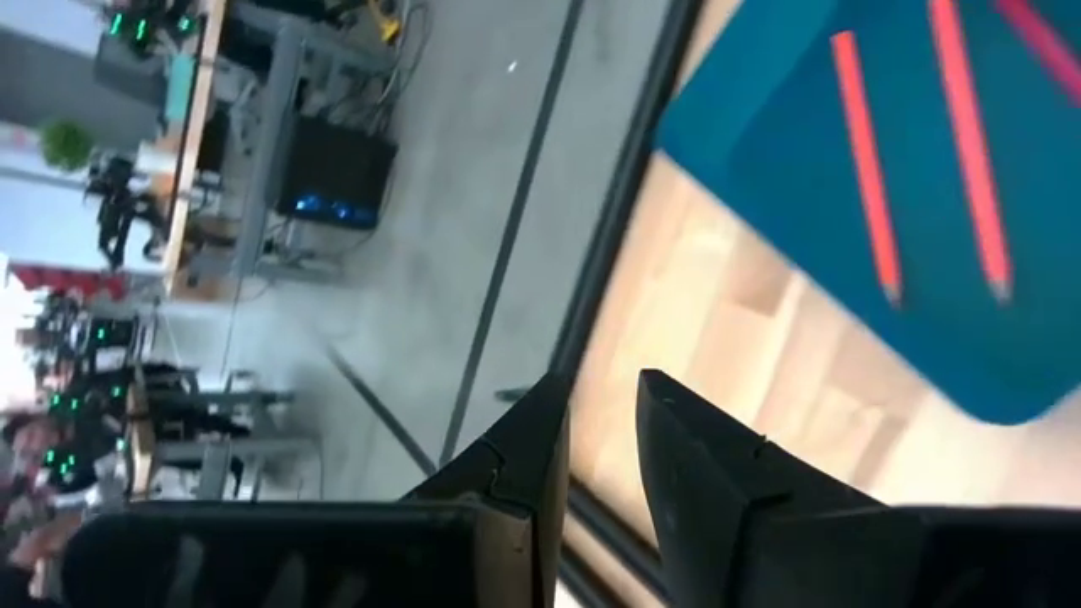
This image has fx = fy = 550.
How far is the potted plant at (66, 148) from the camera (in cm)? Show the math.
True size ≈ 21.5 cm
Endpoints: (66, 120), (66, 171)
Apparent size = 171 − 120 = 51 px
Distance = focal length × true size / apparent size = 550 × 21.5 / 51 = 231.9 cm
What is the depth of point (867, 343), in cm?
31.7
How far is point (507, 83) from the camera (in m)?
2.147
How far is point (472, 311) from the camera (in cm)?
217.0
